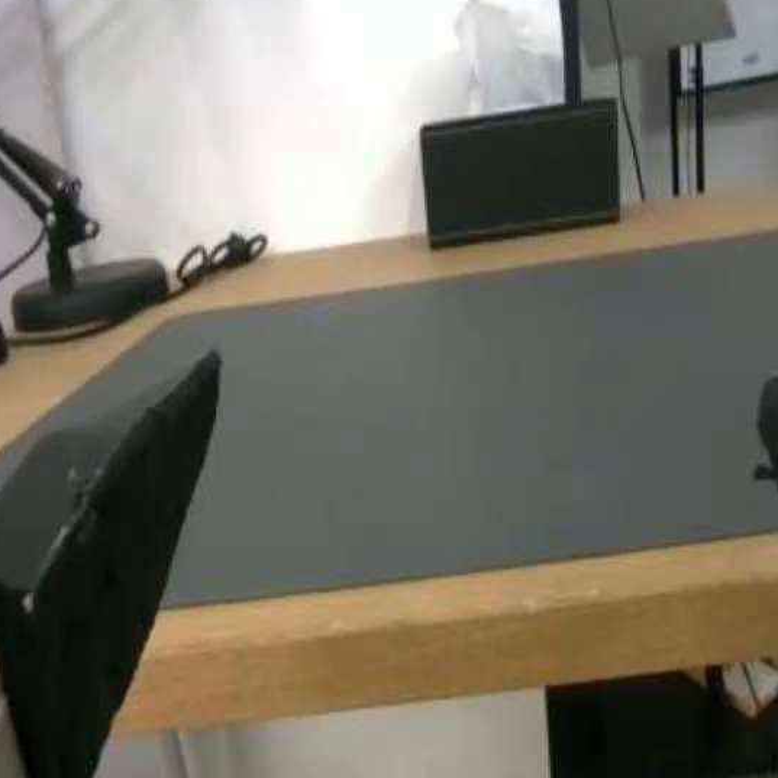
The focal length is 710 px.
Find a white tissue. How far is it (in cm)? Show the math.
Location: (507, 23)
Opposite edges: (464, 53), (562, 40)
Span in the image = √((562 − 464)² + (53 − 40)²) = 99 px
Actual span ≈ 10.4 cm
Depth = focal length × actual span ÷ span in the image = 710 × 10.4 ÷ 99 = 74.6 cm
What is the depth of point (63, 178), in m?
0.699
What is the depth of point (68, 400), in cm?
45.8
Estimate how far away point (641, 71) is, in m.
2.752
